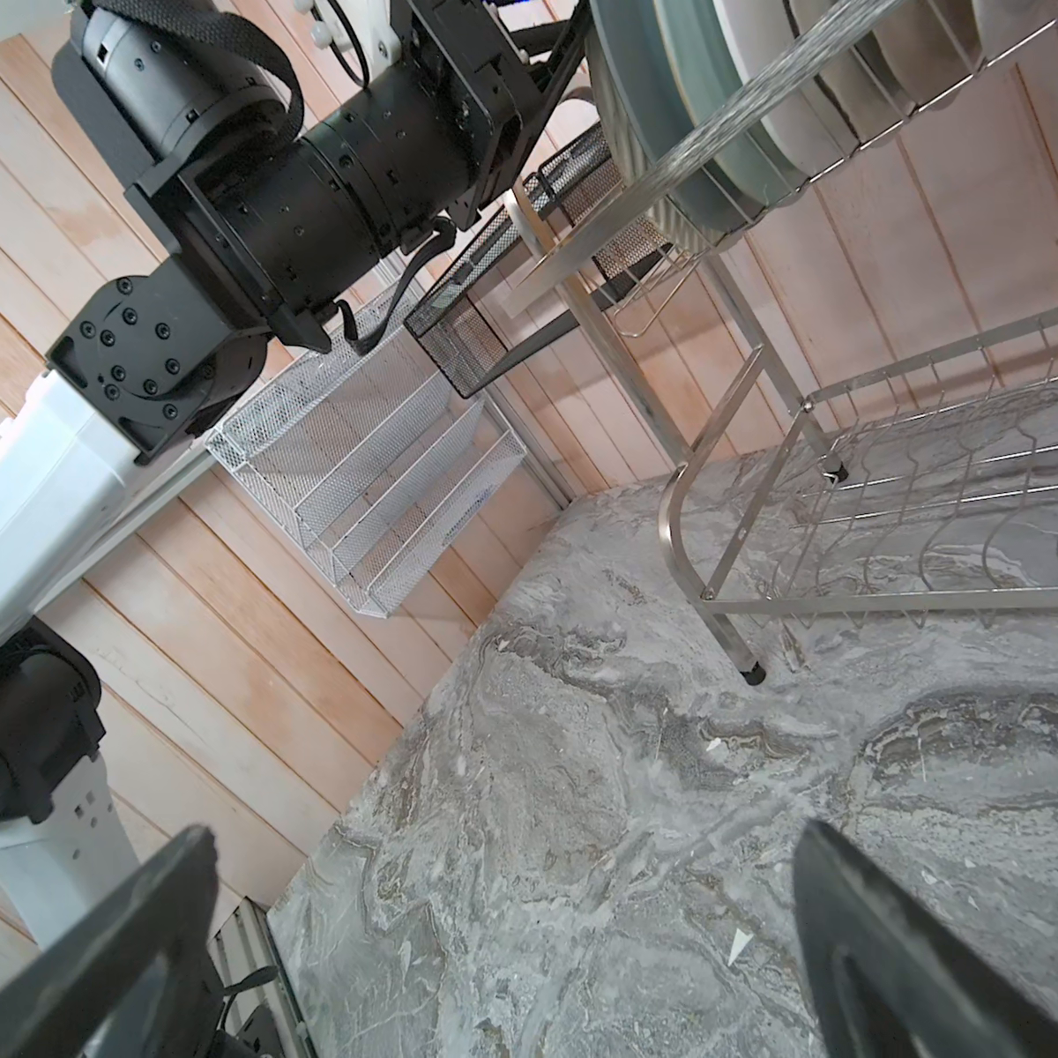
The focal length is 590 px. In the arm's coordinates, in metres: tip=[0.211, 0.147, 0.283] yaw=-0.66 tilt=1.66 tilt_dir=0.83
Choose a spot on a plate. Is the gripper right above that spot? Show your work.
Plate: at (634, 49)
Spot straight below the gripper: below the picture
Offset right in the picture ≈ 0.147 m
Offset up in the picture ≈ 0.227 m
Picture right, in the arm's axes = (cos(yaw), sin(yaw)) = (cos(-0.66), sin(-0.66)) = (0.790, -0.613)
Picture up, in the arm's axes = (-sin(yaw), cos(yaw)) = (0.613, 0.790)
Move = offset right * picture right + offset up * picture up = 0.147 * (0.790, -0.613) + 0.227 * (0.613, 0.790) = (0.255, 0.089) m
New position = tip + move = (0.211, 0.147) + (0.255, 0.089) = (0.466, 0.236) m
Length of the move = sqrt(0.255^2 + 0.089^2) = 0.270 m
Lined up (within 0.02 m)? 0.270 >= 0.02, so no
